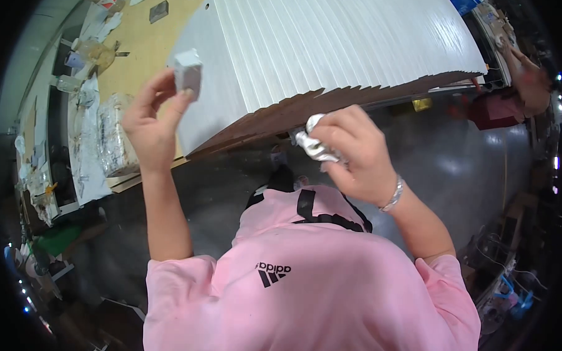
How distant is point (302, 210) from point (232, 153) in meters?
1.04

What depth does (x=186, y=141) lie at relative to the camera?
0.40 metres

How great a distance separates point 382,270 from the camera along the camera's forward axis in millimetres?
189

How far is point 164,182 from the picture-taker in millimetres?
211

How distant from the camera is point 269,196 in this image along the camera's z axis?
0.47 m

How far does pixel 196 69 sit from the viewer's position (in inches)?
6.14

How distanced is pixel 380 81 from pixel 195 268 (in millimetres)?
415

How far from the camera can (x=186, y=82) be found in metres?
0.17

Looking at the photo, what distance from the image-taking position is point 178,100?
170mm

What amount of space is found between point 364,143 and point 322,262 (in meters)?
0.14

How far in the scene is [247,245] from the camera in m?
0.24

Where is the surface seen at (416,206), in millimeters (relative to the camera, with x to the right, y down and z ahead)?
(191, 46, 218)

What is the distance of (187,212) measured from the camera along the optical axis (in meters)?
1.45

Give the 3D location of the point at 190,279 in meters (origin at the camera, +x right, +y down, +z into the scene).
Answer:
(-0.132, 0.154, 0.226)

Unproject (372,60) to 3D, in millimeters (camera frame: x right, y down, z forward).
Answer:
(150, -185, 243)
